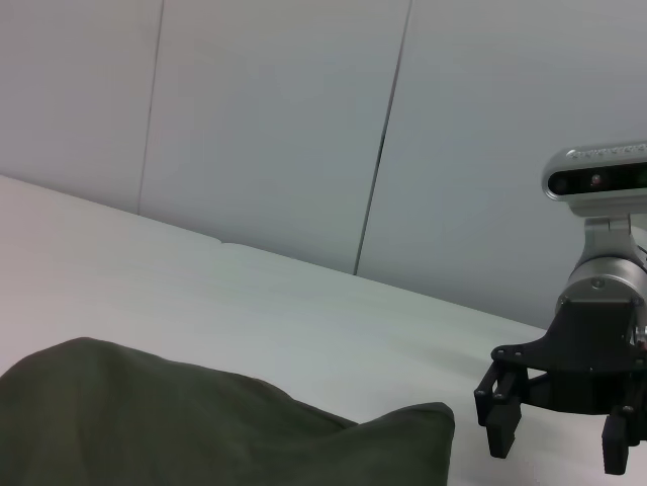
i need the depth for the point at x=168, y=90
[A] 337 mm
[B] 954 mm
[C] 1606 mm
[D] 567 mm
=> [B]
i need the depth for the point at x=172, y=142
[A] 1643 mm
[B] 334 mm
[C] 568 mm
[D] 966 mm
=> [D]
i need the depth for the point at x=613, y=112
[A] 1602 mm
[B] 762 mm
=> [B]
